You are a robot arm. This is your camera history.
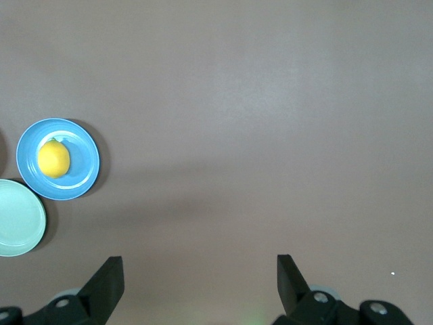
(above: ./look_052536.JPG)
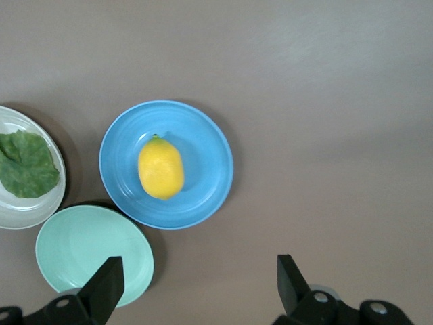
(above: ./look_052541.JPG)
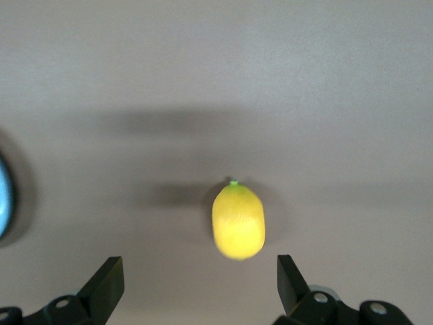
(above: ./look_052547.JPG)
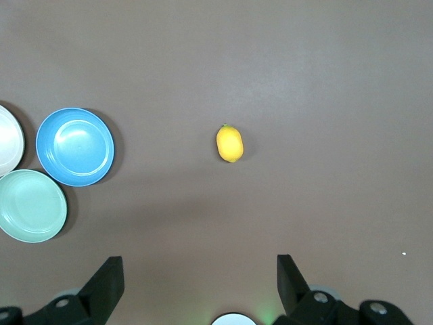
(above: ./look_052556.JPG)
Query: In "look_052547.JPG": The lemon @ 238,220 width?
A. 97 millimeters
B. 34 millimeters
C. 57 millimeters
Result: C.
